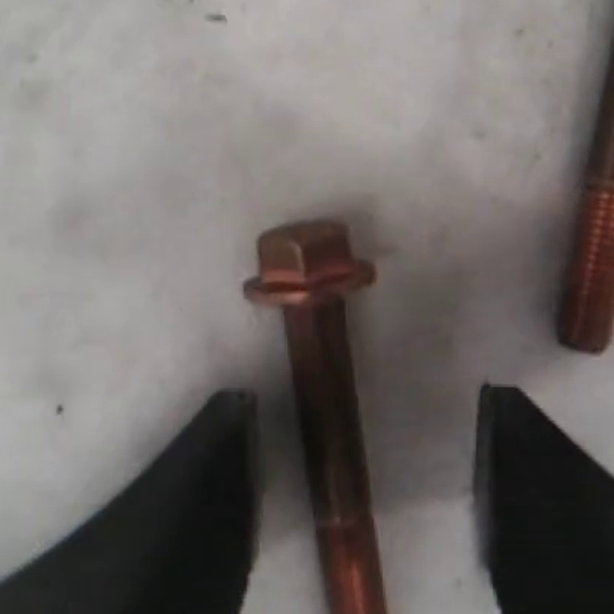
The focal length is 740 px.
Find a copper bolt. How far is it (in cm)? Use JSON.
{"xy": [309, 269], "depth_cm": 11.0}
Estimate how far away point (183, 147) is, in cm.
11.5
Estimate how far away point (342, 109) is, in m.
0.121
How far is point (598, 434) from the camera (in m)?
0.137
